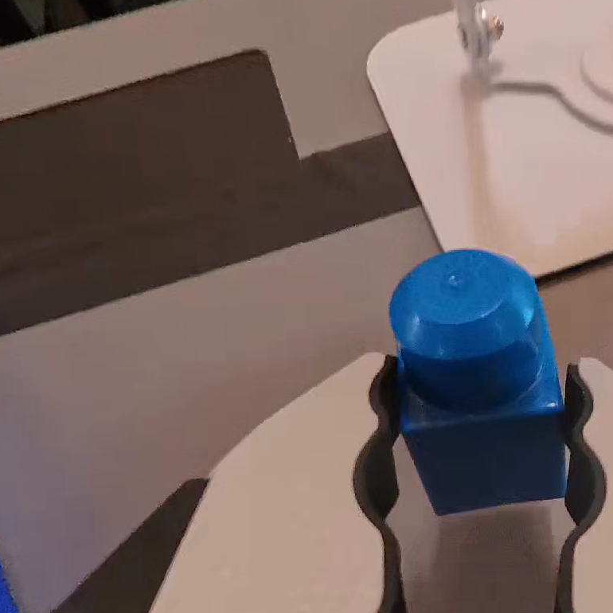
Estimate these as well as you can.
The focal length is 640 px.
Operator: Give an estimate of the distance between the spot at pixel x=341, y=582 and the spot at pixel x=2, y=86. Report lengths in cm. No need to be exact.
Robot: 38cm or so.
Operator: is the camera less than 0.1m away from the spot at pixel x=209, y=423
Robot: no
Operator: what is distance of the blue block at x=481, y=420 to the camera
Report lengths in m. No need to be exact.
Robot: Looks like 0.12m.
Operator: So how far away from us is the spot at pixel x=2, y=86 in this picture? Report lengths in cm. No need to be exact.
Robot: The depth is 40cm.
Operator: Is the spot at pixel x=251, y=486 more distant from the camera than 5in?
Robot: no
